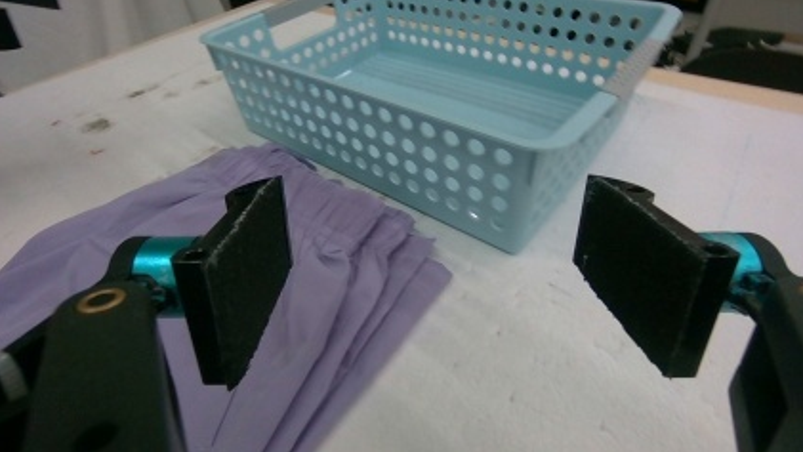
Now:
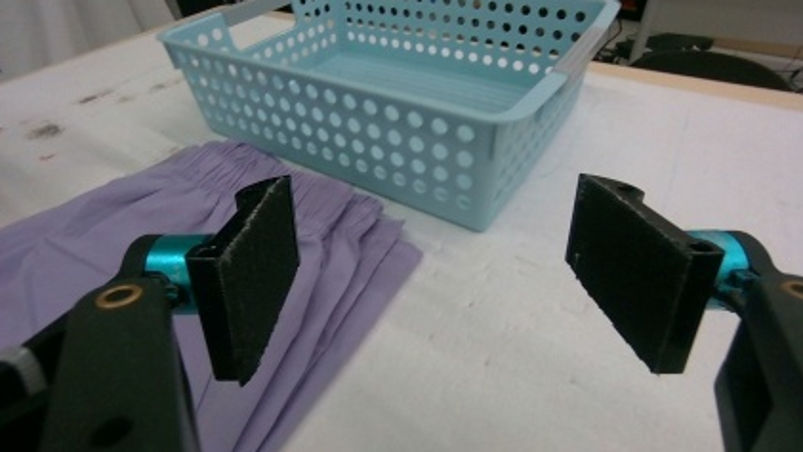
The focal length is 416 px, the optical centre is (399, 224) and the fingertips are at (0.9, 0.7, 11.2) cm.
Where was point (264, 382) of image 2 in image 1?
[287, 400]
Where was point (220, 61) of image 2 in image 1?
[258, 66]
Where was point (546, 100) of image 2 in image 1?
[592, 124]
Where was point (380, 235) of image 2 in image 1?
[409, 253]
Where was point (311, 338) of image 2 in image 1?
[335, 358]
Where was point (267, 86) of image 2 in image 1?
[304, 93]
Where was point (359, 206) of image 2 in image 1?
[390, 222]
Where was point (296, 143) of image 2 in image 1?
[331, 150]
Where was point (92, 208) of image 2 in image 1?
[133, 210]
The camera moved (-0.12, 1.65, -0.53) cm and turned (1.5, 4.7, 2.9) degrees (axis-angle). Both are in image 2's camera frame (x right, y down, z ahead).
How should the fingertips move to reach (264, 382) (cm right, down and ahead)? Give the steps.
Same point in image 1: (287, 400)
Lens distortion: small
Corrected for the turn = (287, 400) rotated by (-1.5, -4.7, -2.9) degrees = (258, 424)
Disparity in y = 424 - 382 = 42 px
Pixels from centre = 424 - 224 = 200 px
Depth = (focal length * move down - pixels from centre * move ahead) / disparity = (416 * 1.65 - 200 * (-0.53)) / 42 = (686.4 - (-106)) / 42 = 792.4 / 42 = 18.9 cm
Right of the camera = (x - centre x) * depth / focal length = (264 - 399) * 18.9 / 416 = -6.1 cm
Down from the camera = (y - centre y) * depth / focal length = (382 - 224) * 18.9 / 416 = 7.2 cm
Offset = (right, down, depth) - fingertips = (-6.1, 7.2, 18.9) - (0.9, 0.7, 11.2) = (-7.0, 6.5, 7.7) cm
Between the fingers? no
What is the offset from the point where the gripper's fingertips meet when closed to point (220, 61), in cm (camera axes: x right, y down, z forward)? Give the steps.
Same point in image 1: (258, 66)
Lens distortion: small
Corrected for the turn = (258, 66) rotated by (-1.5, -4.7, -2.9) degrees = (213, 82)
Disparity in y = 82 - 61 = 21 px
Pixels from centre = 82 - 224 = -142 px
Depth = (focal length * move down - pixels from centre * move ahead) / disparity = (416 * 1.65 - (-142) * (-0.53)) / 21 = (686.4 - 75.26) / 21 = 611.14 / 21 = 29.1 cm
Right of the camera: about -12.7 cm
Down from the camera: about -11.5 cm
Offset = (right, down, depth) - fingertips = (-12.7, -11.5, 29.1) - (0.9, 0.7, 11.2) = (-13.6, -12.2, 17.9) cm
Between the fingers? no
